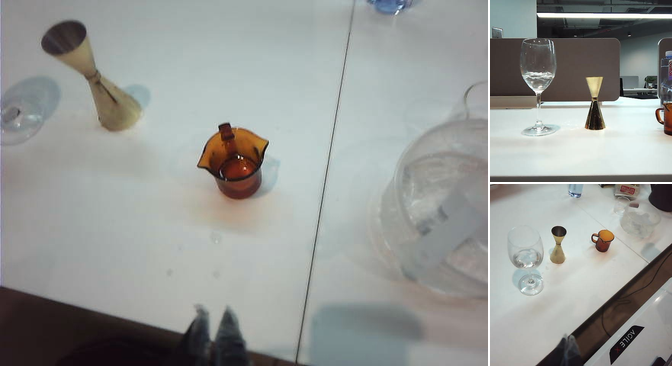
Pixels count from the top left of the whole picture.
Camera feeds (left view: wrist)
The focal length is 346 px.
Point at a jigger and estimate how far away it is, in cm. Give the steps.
Pixel: (91, 80)
Endpoints: (54, 25), (132, 125)
Span in pixels = sqrt((132 - 54)**2 + (125 - 25)**2) = 127 px
Physical span ~ 12.9 cm
Depth = focal length * physical span / span in pixels = 346 * 12.9 / 127 = 35.1 cm
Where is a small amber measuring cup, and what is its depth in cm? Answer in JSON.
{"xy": [233, 165], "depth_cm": 38.4}
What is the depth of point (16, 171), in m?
0.410
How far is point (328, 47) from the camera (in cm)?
45.4
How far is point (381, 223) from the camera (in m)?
0.353
